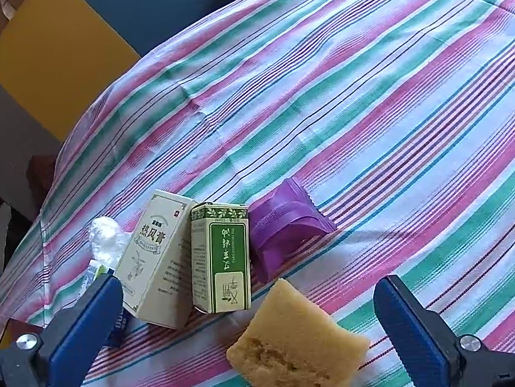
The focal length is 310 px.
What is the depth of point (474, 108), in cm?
18.0
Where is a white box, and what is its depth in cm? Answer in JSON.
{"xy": [155, 259], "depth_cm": 20.9}
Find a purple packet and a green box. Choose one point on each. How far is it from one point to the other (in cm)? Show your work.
Purple packet: at (285, 227), depth ≈ 18.8 cm
Green box: at (222, 259), depth ≈ 19.0 cm
Gap across the image ≈ 4.4 cm
Depth gap = 19.0 - 18.8 = 0.2 cm
Distance = √(gap across the image² + depth gap²) = √(4.4² + 0.2²) = 4.4 cm
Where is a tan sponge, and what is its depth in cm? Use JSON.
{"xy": [297, 351], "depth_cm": 14.4}
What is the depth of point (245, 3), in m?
0.387
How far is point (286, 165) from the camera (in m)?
0.253
